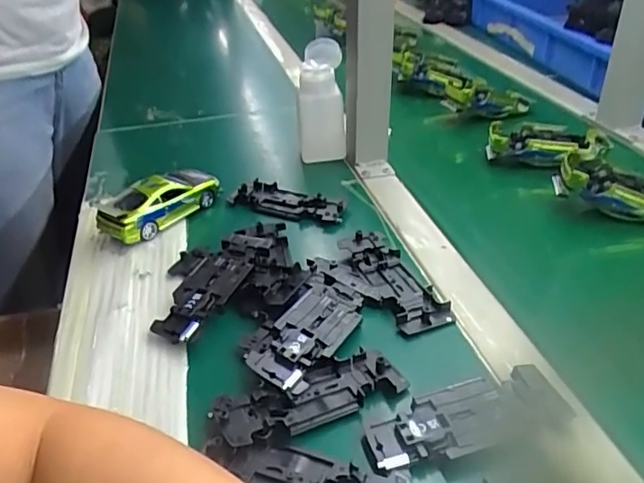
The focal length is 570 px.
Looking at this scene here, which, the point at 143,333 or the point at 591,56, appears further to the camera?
the point at 591,56

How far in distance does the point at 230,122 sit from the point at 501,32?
0.61 m

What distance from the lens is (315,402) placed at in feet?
1.22

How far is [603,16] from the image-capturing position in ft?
2.67

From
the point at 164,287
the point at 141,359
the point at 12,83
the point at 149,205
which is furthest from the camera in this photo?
the point at 12,83

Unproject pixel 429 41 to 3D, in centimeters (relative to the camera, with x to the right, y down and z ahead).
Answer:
(21.0, -39.2, 111.6)

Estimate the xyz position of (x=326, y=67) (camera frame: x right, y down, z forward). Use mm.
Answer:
(5, -197, 641)

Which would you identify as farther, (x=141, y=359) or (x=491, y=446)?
(x=141, y=359)

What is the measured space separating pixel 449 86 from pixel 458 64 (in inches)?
5.56

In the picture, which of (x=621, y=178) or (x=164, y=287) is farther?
(x=621, y=178)

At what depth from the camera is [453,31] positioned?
1.04 metres

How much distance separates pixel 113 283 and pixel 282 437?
0.23 m

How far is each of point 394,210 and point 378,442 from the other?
0.30m

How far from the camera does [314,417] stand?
0.36 meters

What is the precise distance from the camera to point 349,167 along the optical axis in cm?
65.7

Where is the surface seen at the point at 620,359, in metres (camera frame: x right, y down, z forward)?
(0.375, 0.149, 0.720)

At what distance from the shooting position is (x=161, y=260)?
51.9cm

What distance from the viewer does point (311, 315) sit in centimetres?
42.3

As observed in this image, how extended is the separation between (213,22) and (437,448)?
1696mm

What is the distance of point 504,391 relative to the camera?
1.207ft

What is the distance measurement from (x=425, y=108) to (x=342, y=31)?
0.34 metres

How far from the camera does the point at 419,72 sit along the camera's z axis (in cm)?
85.5

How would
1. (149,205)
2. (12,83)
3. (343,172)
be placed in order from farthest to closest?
(12,83)
(343,172)
(149,205)
